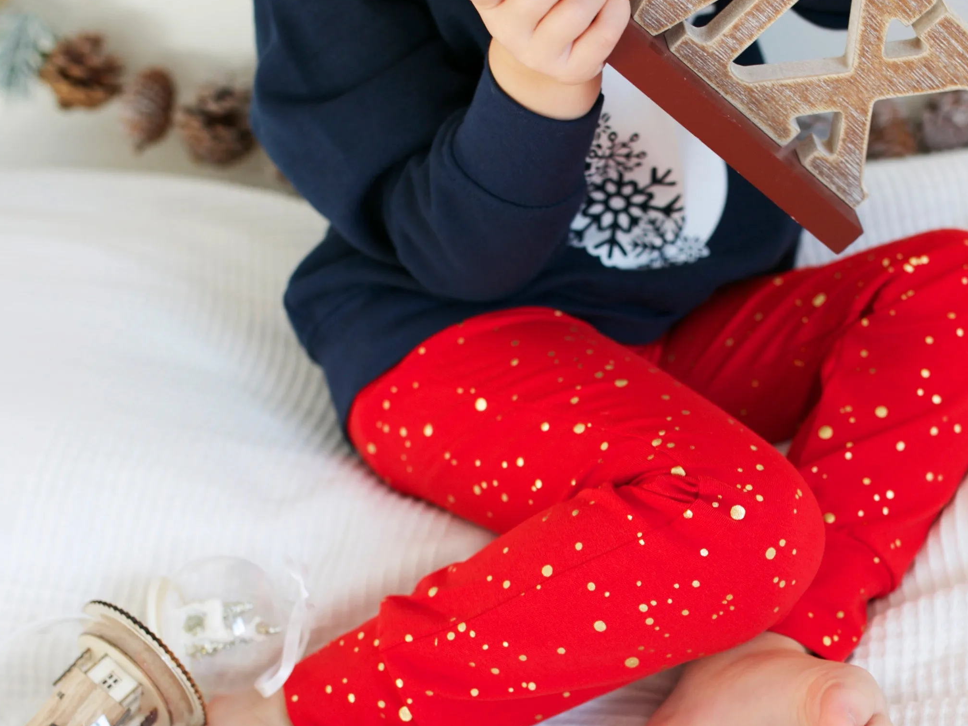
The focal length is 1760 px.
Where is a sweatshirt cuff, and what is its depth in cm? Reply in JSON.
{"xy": [522, 149], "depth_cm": 87.9}
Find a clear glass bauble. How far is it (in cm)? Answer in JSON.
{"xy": [82, 720], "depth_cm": 85.3}
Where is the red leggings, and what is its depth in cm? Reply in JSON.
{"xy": [660, 489], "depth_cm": 84.7}
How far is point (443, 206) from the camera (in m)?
0.93
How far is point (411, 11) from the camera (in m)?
1.00
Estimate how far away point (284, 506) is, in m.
1.00
